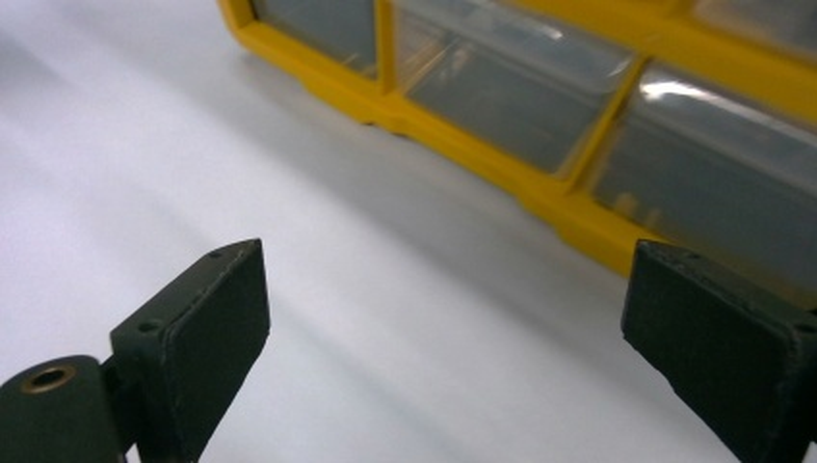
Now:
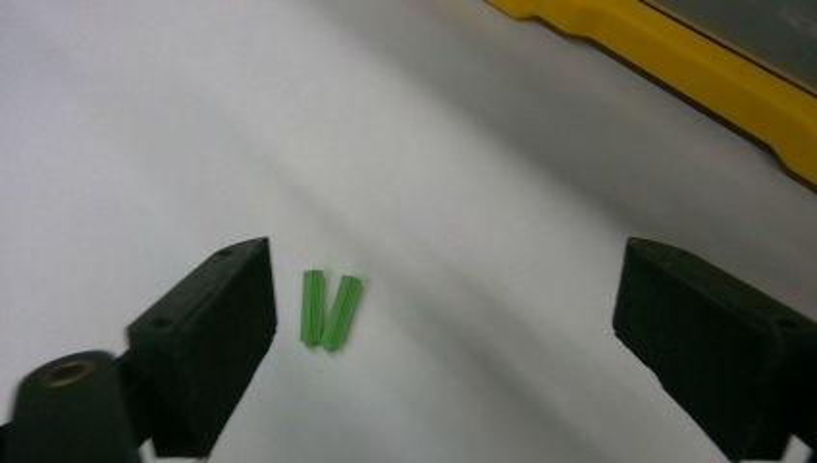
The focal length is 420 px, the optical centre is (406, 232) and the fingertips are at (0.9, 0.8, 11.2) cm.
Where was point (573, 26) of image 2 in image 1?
[395, 129]
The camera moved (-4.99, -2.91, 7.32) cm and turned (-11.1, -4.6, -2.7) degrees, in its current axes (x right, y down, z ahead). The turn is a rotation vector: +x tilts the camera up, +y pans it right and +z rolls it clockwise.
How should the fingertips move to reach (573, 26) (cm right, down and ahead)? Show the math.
In image 1: (395, 129)
Lens distortion: small
With the camera's turn undone = (395, 129) rotated by (11.1, 4.6, 2.7) degrees = (436, 37)
Disparity in x = 436 - 573 = -137 px
Pixels from centre = 436 - 406 = 30 px
Depth = (focal length * move right - pixels from centre * move ahead) / disparity = (420 * (-4.99) - 30 * 7.32) / (-137) = (-2095.8 - 219.6) / (-137) = -2315.4 / (-137) = 16.9 cm
Right of the camera = (x - centre x) * depth / focal length = (573 - 406) * 16.9 / 420 = 6.7 cm
Down from the camera = (y - centre y) * depth / focal length = (26 - 232) * 16.9 / 420 = -8.3 cm
From the fingertips = (right, down, depth) - fingertips = (6.7, -8.3, 16.9) - (0.9, 0.8, 11.2) = (5.8, -9.1, 5.7) cm
If I closed now, would that point be between the fingertips? no
